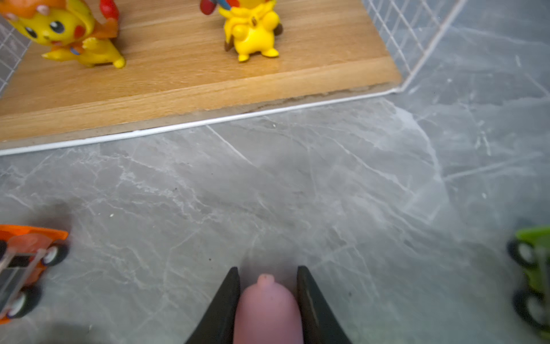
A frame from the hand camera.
<question>Distance, please: fingertips to the pink pig at 266,310. (in meters)</question>
<answer>Around 0.015 m</answer>
